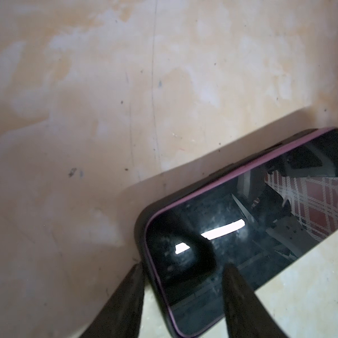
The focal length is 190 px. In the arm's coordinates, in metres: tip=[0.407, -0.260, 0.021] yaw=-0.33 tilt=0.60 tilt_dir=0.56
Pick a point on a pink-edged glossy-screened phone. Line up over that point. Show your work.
Pink-edged glossy-screened phone: pixel (245, 219)
Where the gripper would land: (181, 276)
Error right in the image ~ 0.039 m
Error up in the image ~ 0.023 m
Image right, in the arm's axes = (cos(yaw), sin(yaw)) = (cos(-0.33), sin(-0.33)) = (0.946, -0.324)
Image up, in the arm's axes = (-sin(yaw), cos(yaw)) = (0.324, 0.946)
Move = error right * image right + error up * image up = 0.039 * (0.946, -0.324) + 0.023 * (0.324, 0.946) = (0.044, 0.009) m
Goal = tip + move = (0.407, -0.260) + (0.044, 0.009) = (0.451, -0.251) m
Distance to move = sqrt(0.044**2 + 0.009**2) = 0.045 m
Already lined up (within 0.02 m)? 0.045 >= 0.02, so no
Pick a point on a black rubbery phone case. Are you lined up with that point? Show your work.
Black rubbery phone case: pixel (138, 225)
Where the gripper would land: (181, 276)
Error right in the image ~ -0.020 m
Error up in the image ~ 0.024 m
Image right, in the arm's axes = (cos(yaw), sin(yaw)) = (cos(-0.33), sin(-0.33)) = (0.946, -0.324)
Image up, in the arm's axes = (-sin(yaw), cos(yaw)) = (0.324, 0.946)
Move = error right * image right + error up * image up = -0.020 * (0.946, -0.324) + 0.024 * (0.324, 0.946) = (-0.011, 0.029) m
Goal = tip + move = (0.407, -0.260) + (-0.011, 0.029) = (0.396, -0.231) m
Distance to move = sqrt((-0.011)**2 + 0.029**2) = 0.031 m
Lined up (within 0.02 m)? 0.031 >= 0.02, so no
